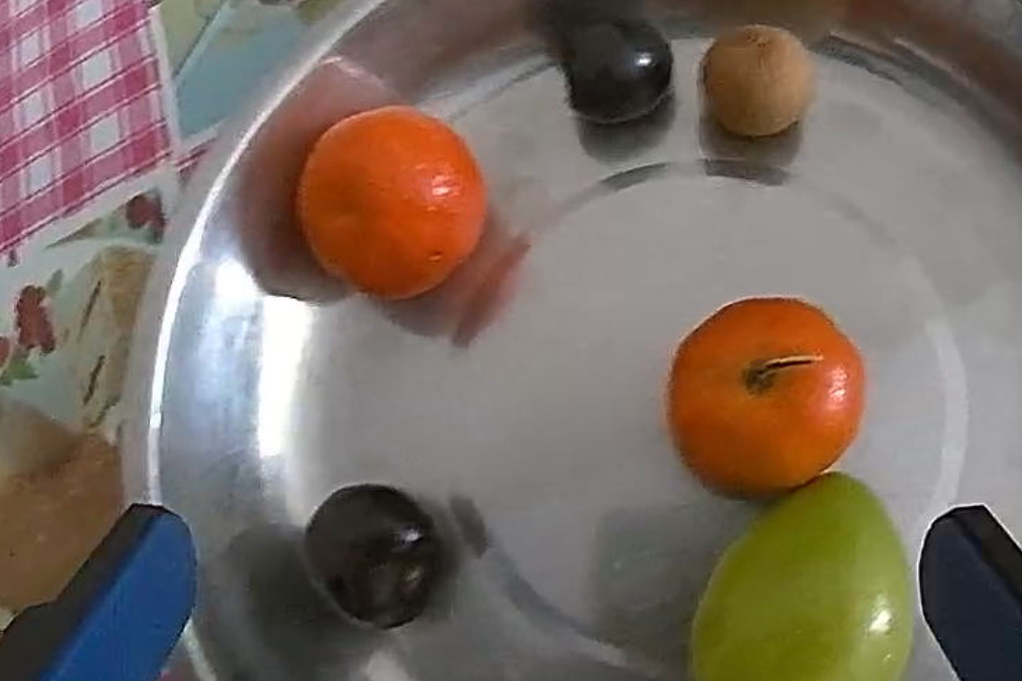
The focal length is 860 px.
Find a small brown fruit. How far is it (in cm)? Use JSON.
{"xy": [753, 72], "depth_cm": 17.8}
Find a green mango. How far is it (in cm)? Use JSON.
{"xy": [801, 641], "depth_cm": 12.7}
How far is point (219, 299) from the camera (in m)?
0.176
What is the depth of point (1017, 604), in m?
0.078
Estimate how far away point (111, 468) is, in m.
0.192
